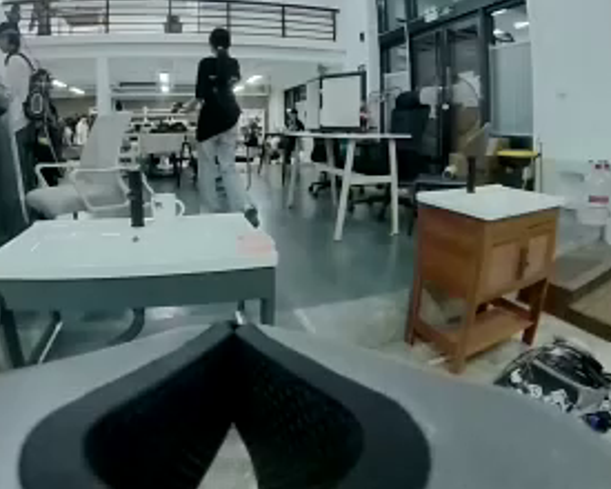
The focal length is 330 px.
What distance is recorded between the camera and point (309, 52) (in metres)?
6.104

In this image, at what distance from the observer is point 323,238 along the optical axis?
2368 mm

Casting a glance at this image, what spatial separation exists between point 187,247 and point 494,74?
4896mm

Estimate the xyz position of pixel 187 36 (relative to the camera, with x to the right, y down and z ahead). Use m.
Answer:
(-2.097, -3.809, 5.134)

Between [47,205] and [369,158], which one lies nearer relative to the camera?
[47,205]

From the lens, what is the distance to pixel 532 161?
11.206 feet

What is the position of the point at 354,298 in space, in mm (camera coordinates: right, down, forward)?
(223, 249, 1583)

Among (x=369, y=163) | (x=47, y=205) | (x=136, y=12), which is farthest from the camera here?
(x=136, y=12)

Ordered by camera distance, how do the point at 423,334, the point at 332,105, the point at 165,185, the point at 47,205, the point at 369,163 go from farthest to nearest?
the point at 165,185, the point at 369,163, the point at 332,105, the point at 423,334, the point at 47,205

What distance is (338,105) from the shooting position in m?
2.350

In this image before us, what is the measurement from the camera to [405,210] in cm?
316.5

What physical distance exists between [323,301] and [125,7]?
6676mm

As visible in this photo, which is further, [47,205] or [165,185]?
[165,185]

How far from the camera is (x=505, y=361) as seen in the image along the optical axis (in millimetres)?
1529

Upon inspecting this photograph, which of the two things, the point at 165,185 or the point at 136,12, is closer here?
the point at 165,185

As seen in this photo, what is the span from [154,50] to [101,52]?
101.2 centimetres

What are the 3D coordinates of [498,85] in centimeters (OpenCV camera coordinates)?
(269.2, -198.0, 402.3)

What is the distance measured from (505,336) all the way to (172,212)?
5.136 feet

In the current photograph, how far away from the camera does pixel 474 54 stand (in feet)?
13.760

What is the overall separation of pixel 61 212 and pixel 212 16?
5861 millimetres

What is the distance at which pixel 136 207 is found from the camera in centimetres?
90.3

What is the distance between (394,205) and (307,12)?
5.715m

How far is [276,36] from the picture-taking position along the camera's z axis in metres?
5.743
